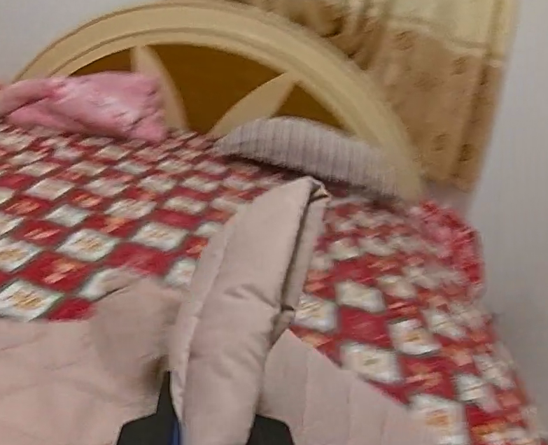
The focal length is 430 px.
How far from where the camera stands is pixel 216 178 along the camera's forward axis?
3.724ft

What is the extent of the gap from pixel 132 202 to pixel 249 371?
0.78 meters

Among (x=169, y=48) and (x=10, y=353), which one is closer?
(x=10, y=353)

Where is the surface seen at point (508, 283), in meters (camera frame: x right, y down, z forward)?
(1.083, 0.236, 1.739)

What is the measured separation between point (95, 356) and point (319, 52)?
1405 mm

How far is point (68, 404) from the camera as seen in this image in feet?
1.02

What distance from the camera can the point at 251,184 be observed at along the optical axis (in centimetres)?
115.9

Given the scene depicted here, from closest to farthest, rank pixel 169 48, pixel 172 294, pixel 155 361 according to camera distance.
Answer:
pixel 155 361 < pixel 172 294 < pixel 169 48

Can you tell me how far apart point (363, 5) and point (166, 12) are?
0.74 m

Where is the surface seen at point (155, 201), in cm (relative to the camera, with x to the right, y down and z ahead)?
(-24.4, -4.6, 86.3)

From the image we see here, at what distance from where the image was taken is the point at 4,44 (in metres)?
1.54

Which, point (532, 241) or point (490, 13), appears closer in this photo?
point (490, 13)

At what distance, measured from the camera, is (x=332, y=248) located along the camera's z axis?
888 millimetres

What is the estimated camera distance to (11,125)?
1151 mm

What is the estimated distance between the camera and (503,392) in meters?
0.57

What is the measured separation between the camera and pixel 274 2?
1.50m

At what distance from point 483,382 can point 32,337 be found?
2.031ft

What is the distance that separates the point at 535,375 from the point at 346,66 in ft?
4.52

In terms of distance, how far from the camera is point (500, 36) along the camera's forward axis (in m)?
1.42

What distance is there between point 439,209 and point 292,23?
0.88 m

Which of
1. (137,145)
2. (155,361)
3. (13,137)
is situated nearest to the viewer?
(155,361)

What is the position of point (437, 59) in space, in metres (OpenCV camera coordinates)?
(0.646, -0.637, 1.497)

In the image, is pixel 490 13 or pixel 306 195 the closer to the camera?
pixel 306 195
